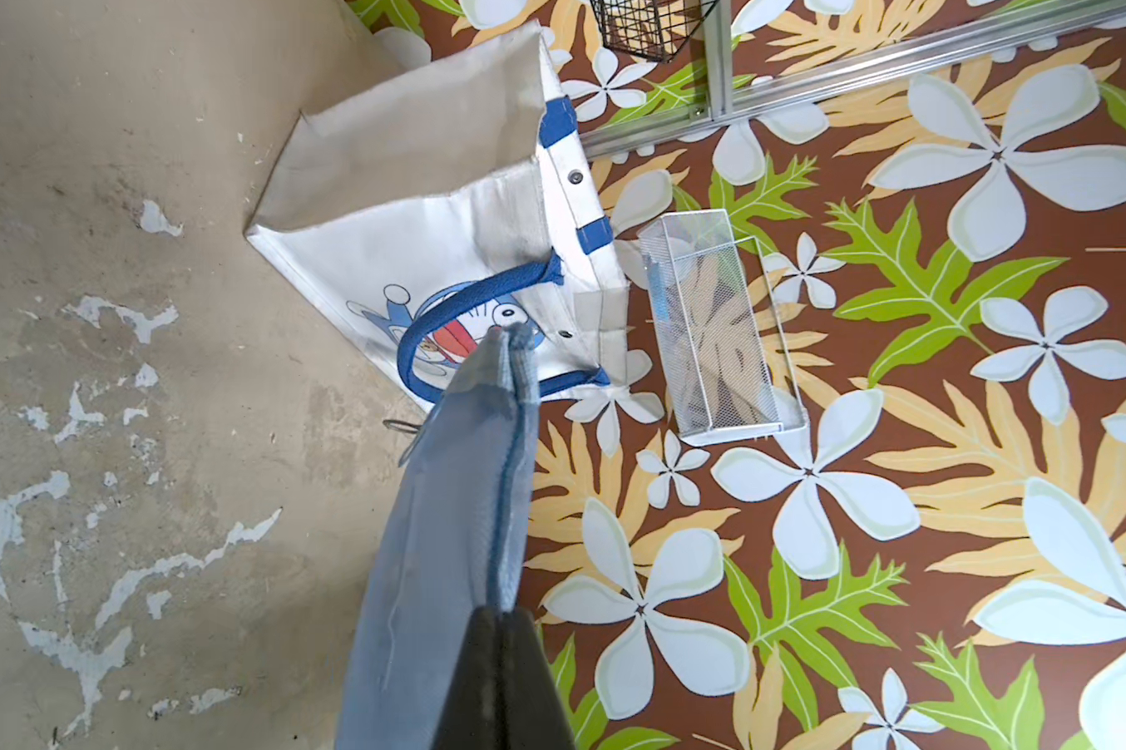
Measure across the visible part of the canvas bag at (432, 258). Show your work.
True size ≈ 29.0 cm
Endpoints: (314, 305), (597, 195)
Size in pixels = √((597 - 314)² + (305 - 195)²) = 304 px
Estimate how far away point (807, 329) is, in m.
0.744
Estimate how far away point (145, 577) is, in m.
0.330
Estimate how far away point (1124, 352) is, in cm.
61.1
